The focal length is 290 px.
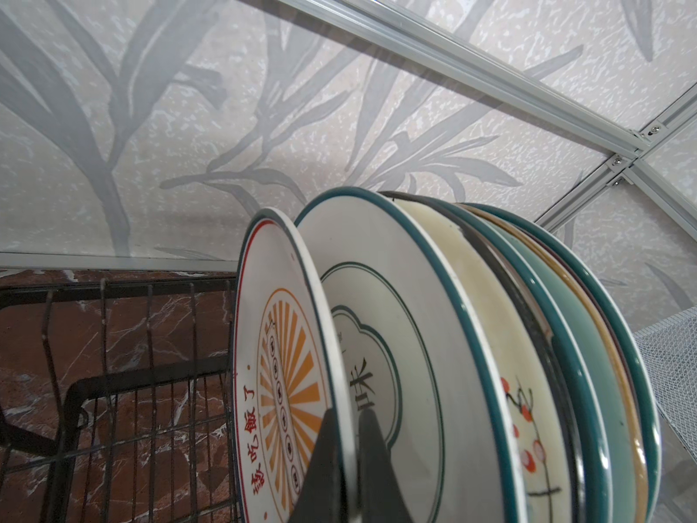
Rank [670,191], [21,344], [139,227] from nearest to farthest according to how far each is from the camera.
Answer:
[21,344] < [139,227] < [670,191]

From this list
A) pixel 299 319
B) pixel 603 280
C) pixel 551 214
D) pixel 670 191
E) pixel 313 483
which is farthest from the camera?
pixel 551 214

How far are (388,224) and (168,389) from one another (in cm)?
39.6

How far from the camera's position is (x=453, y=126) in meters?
0.430

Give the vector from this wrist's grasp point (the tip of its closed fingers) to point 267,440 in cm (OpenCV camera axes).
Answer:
(-4.9, 4.6, 7.5)

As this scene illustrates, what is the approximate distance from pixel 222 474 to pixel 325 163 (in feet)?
1.292

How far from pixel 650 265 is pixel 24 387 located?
0.935 metres

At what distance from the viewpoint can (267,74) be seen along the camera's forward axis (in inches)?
12.56

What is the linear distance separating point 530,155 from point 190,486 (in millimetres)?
677

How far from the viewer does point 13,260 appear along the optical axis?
39.0cm

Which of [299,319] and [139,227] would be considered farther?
[139,227]

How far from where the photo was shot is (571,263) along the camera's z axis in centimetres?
12.3

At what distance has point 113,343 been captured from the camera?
38.0 cm

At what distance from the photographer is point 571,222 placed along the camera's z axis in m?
0.639

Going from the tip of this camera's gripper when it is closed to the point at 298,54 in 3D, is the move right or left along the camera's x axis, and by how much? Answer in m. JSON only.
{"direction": "left", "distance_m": 0.055}

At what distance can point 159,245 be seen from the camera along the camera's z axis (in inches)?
18.42

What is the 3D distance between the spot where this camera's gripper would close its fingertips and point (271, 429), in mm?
91

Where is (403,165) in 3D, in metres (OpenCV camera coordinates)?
(0.088, -0.143, 0.467)

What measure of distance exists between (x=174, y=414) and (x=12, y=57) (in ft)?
1.200

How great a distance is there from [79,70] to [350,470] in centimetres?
39.1

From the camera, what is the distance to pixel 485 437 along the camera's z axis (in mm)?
71

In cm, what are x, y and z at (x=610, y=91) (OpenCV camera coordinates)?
(40.6, -24.6, 44.2)

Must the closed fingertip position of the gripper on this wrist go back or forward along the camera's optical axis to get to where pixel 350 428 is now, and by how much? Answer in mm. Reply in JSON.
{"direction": "back", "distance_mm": 20}

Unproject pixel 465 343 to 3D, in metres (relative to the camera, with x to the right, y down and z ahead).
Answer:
(0.031, 0.020, 0.076)

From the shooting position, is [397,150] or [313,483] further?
[397,150]

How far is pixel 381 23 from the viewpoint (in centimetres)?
27.6
